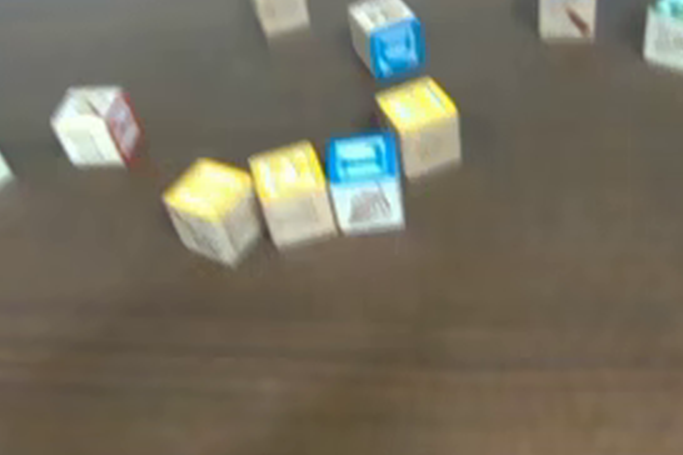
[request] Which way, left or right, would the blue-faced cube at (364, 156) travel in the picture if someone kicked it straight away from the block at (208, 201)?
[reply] right
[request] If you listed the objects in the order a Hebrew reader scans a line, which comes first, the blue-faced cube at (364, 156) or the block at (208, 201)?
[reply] the blue-faced cube
